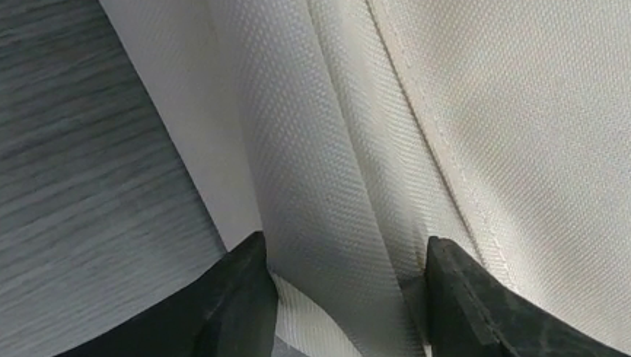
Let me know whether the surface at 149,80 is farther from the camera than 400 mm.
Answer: no
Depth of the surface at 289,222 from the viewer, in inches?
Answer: 4.4 in
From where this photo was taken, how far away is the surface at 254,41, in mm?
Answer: 95 mm
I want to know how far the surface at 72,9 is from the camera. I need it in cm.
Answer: 16.2 cm
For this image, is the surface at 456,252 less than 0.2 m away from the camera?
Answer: yes
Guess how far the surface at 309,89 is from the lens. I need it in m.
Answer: 0.100 m
